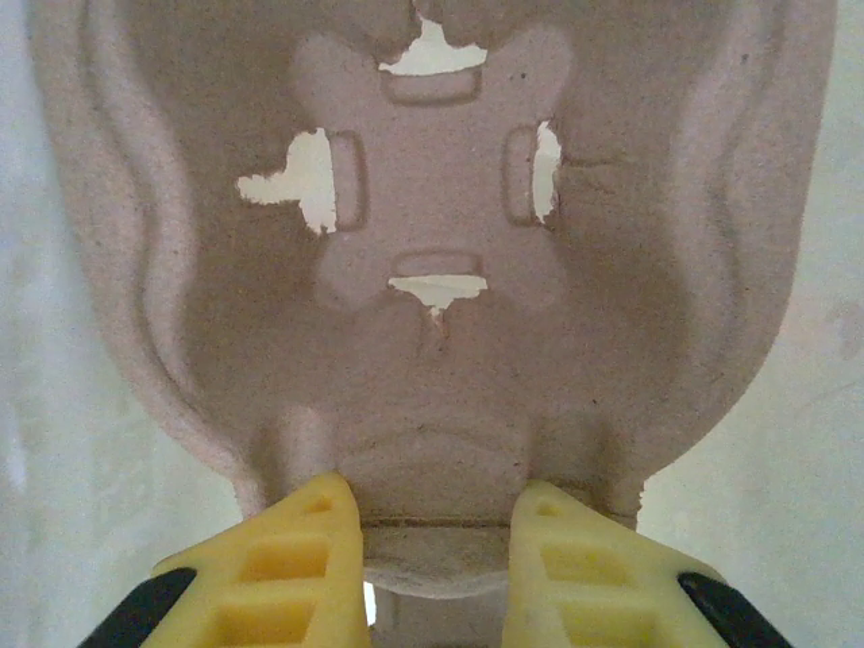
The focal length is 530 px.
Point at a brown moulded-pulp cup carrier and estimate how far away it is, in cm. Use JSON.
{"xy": [432, 243], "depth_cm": 10.9}
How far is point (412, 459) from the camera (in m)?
0.089
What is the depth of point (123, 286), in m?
0.083
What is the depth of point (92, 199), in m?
0.078
